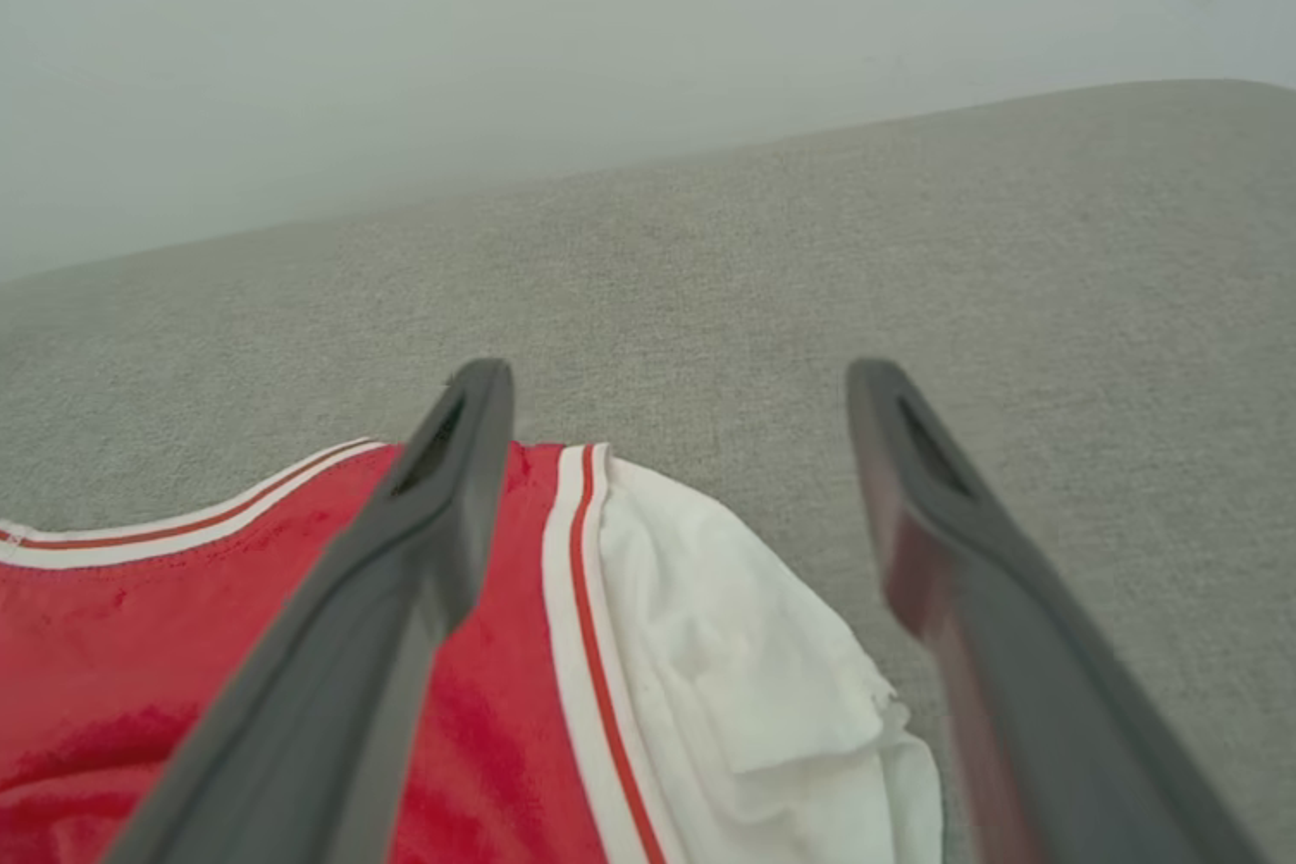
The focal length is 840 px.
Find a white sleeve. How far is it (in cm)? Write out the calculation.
Position in the image: (799, 780)
Endpoints: (648, 754), (878, 674)
Apparent span = sqrt((878 - 648)**2 + (754 - 674)**2) = 244 px
Actual span ~ 6.0 cm
Depth = focal length * actual span / apparent span = 840 * 6.0 / 244 = 20.7 cm
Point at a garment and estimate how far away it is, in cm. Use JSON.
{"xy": [668, 806], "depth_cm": 19.8}
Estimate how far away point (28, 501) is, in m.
0.324
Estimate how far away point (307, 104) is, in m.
0.630
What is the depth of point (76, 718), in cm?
22.3
